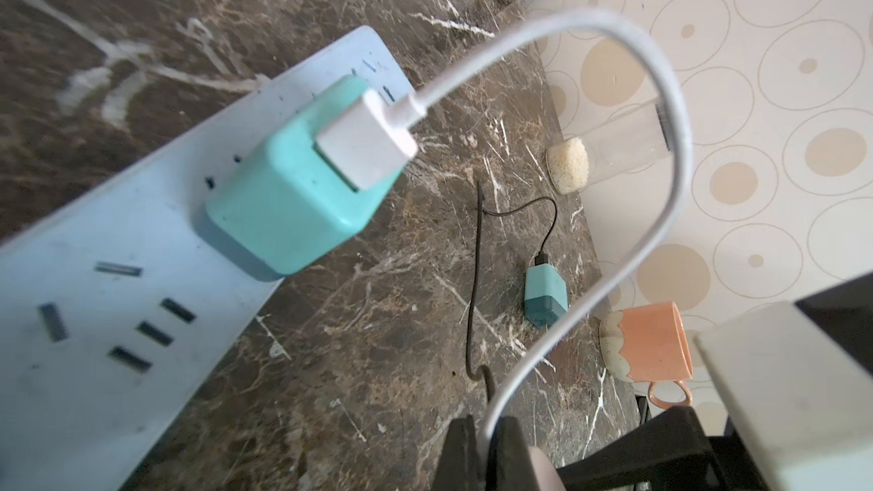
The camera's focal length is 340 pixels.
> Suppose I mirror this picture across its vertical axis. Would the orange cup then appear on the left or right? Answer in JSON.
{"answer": "left"}
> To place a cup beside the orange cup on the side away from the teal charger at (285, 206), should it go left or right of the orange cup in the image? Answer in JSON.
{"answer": "right"}
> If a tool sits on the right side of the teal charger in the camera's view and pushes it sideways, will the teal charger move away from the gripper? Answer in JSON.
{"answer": "yes"}
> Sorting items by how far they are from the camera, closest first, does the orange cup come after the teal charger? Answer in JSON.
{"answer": "yes"}
